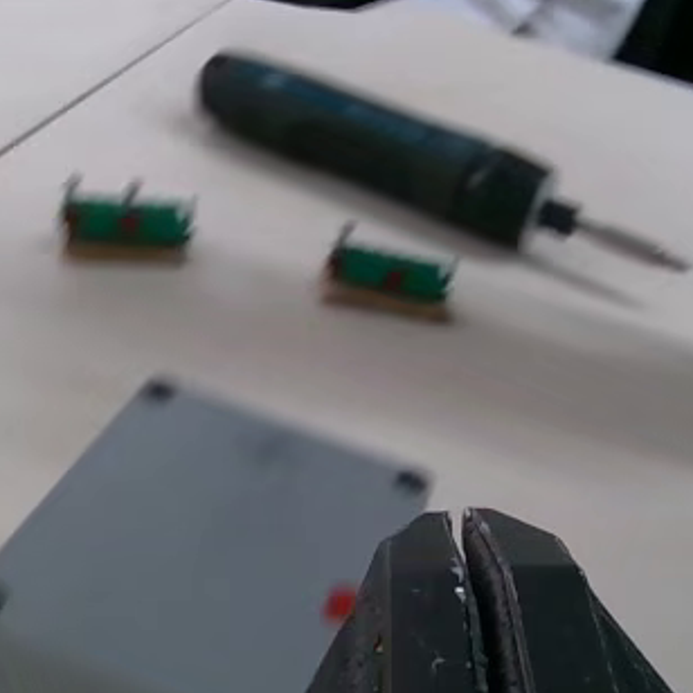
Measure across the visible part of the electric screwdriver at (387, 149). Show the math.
Real span ≈ 23.3 cm
Edges: (200, 75), (685, 269)
Span in the image = √((685 − 200)² + (269 − 75)²) = 522 px
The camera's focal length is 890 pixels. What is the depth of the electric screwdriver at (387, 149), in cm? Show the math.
Depth = focal length × real span ÷ span in the image = 890 × 23.3 ÷ 522 = 39.7 cm
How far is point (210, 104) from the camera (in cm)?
39.7
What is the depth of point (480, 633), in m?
0.072
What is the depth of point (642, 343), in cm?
34.9
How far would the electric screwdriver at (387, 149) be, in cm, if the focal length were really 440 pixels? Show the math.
Depth = focal length × real span ÷ span in the image = 440 × 23.3 ÷ 522 = 19.6 cm
